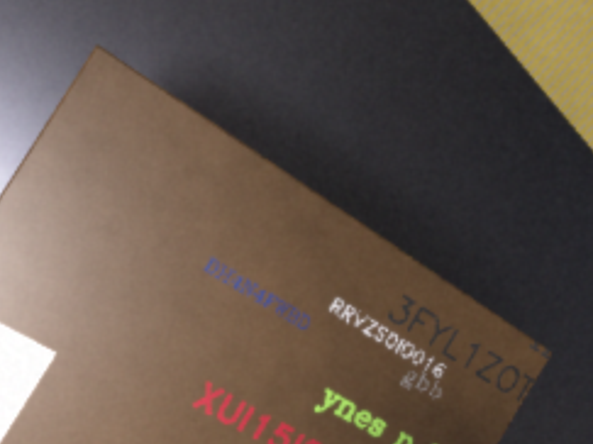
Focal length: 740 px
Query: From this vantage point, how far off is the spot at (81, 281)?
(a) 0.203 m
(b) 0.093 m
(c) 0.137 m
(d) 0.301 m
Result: (a)
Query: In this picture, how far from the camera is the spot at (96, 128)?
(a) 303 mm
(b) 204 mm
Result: (b)
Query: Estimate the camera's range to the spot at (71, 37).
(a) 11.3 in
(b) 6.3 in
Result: (a)
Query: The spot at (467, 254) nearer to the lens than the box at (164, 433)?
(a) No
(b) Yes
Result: (a)
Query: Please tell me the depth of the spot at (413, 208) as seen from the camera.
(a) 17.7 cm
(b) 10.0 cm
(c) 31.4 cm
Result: (c)
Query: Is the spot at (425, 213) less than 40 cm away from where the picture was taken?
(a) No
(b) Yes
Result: (b)
